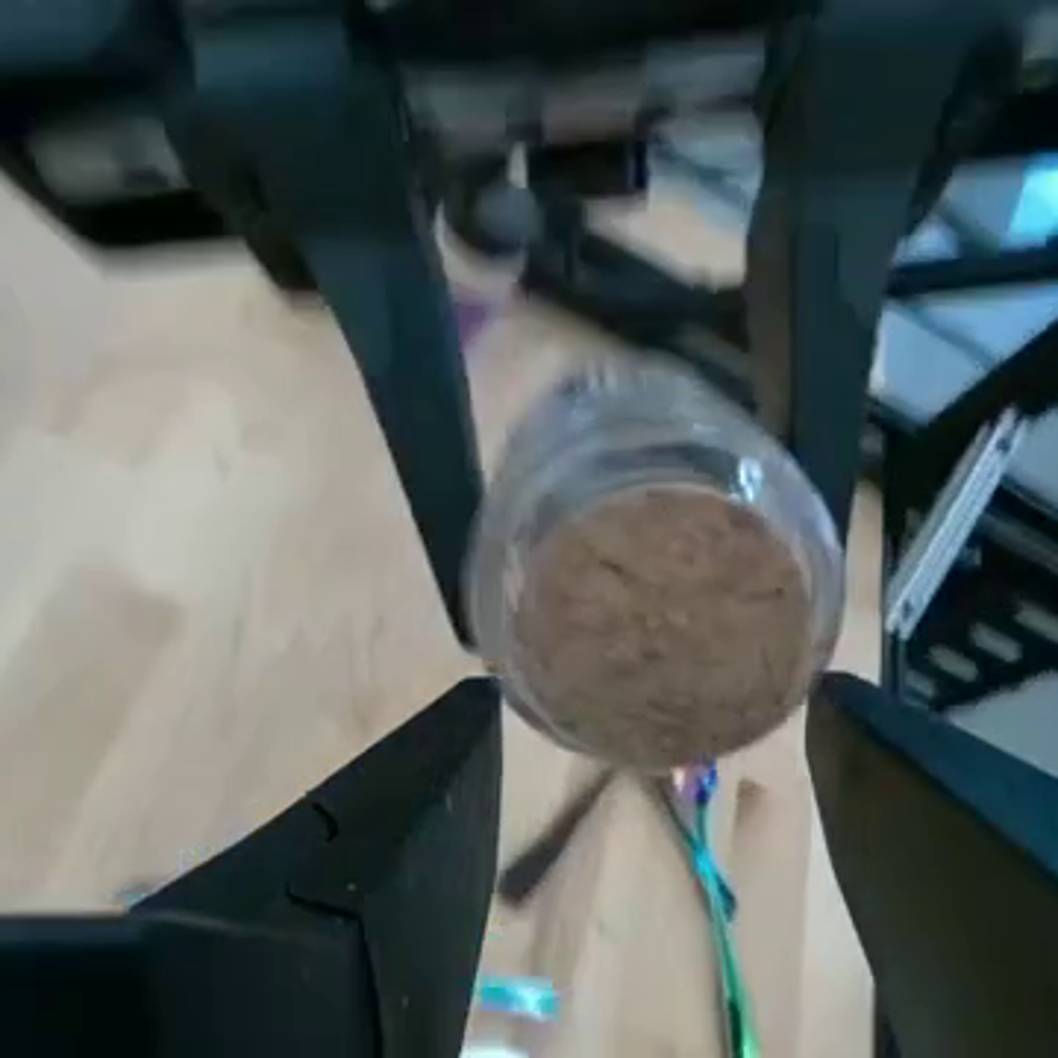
In the real world, how wide is the cork (inches)?
1.1 inches
How far away does the cork sit from the point where this was shot?
(A) 15.3 inches
(B) 5.8 inches
(C) 3.6 inches
(D) 9.4 inches
C
